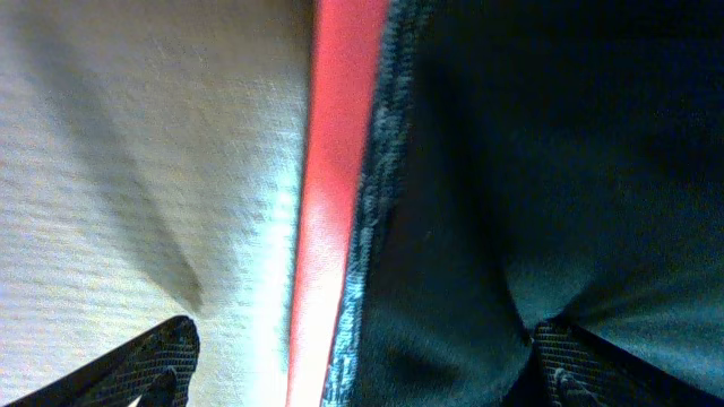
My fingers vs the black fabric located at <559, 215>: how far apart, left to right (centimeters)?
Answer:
4.8 right
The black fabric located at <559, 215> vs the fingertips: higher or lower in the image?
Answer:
higher
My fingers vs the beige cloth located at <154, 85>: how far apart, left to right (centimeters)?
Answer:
3.9 left
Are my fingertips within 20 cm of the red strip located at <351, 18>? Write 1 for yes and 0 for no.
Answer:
1
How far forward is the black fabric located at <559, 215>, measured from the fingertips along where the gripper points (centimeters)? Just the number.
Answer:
0.8
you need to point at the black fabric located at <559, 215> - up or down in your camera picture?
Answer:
up
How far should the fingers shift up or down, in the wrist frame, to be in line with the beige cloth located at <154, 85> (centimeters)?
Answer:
6.2 up
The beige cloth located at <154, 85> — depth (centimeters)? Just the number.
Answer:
6.8
